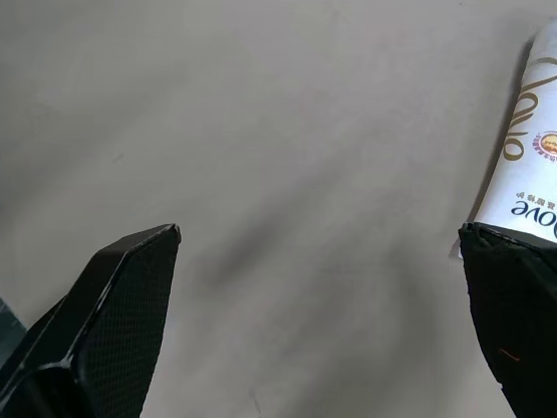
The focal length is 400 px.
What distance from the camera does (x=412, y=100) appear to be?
0.209 metres

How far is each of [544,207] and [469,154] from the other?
0.041 metres

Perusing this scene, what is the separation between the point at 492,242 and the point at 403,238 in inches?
3.17

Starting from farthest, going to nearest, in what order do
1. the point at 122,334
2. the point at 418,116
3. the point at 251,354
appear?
the point at 418,116, the point at 251,354, the point at 122,334

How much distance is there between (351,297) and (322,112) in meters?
0.099

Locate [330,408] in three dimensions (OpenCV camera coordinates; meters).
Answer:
(0.017, 0.065, 0.130)

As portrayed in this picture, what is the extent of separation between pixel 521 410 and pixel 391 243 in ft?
0.312

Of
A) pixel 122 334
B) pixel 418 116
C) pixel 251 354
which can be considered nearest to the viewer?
pixel 122 334

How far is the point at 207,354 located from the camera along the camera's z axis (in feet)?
0.457

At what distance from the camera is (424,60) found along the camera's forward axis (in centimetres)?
22.4

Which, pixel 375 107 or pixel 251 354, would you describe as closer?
pixel 251 354

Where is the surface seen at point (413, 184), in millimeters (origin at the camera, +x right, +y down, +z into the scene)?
(63, -11, 181)

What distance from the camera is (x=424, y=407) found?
0.120 meters

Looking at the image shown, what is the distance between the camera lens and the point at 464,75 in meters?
0.218

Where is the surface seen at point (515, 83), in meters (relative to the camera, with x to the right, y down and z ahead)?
(0.132, -0.069, 0.215)

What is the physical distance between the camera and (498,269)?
81 mm

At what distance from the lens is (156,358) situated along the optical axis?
0.278 ft

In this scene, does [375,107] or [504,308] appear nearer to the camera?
[504,308]

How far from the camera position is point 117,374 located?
66 millimetres

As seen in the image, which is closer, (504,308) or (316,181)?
(504,308)

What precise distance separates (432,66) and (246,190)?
133 millimetres

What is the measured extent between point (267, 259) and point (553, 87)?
0.553 ft

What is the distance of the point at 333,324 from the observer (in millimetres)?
146
